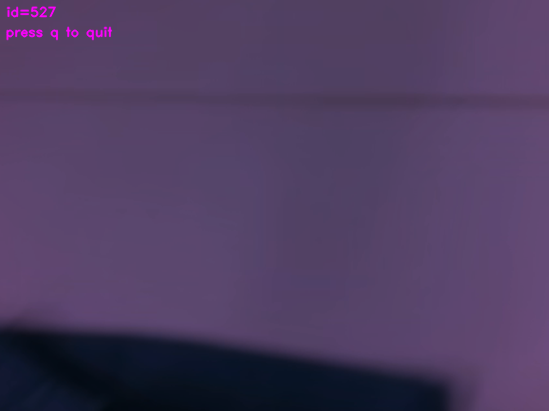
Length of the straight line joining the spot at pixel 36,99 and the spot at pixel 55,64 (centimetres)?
2.8 cm.
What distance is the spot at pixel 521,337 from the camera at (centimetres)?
28.6 cm.
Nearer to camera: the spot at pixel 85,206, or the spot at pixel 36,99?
The spot at pixel 85,206.
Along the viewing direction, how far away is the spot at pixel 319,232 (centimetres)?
34.4 cm.
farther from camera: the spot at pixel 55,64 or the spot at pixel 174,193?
The spot at pixel 55,64.
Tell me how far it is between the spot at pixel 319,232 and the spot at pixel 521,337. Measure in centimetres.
9.5 cm.
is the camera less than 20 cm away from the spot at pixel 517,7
No.
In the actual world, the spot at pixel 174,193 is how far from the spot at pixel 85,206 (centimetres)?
5.5 cm.
